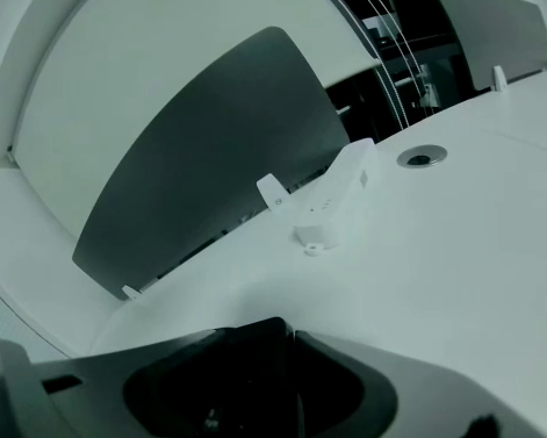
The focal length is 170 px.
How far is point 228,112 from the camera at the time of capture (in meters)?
0.252

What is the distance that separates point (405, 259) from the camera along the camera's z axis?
0.396ft

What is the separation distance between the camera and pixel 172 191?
1.003ft

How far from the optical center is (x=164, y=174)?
29.1cm

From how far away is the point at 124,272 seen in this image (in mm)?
406

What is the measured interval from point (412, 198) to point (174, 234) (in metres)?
0.412

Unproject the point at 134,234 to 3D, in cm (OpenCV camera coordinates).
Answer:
(-33.0, 2.6, 34.6)

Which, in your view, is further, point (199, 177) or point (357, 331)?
point (199, 177)

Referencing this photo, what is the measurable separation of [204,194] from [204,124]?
12.1 centimetres

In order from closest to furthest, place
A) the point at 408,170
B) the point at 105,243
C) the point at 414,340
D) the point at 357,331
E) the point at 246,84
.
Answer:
the point at 414,340 → the point at 357,331 → the point at 408,170 → the point at 246,84 → the point at 105,243

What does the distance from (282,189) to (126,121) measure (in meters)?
0.464

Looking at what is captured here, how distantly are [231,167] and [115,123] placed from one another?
406mm

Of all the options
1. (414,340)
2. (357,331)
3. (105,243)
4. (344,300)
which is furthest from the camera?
(105,243)

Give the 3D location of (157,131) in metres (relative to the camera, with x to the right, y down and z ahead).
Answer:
(-0.193, -0.155, 0.256)

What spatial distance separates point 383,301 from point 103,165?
71.1 cm

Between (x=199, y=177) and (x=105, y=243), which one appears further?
(x=105, y=243)

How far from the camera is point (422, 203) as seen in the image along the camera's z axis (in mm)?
152

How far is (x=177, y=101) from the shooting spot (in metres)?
0.238

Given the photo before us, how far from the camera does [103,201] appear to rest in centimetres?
30.4

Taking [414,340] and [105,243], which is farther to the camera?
[105,243]

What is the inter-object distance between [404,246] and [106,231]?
22.61 inches

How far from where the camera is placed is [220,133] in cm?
26.6

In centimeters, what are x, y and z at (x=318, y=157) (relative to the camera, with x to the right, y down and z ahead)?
(7.5, -10.3, 28.8)
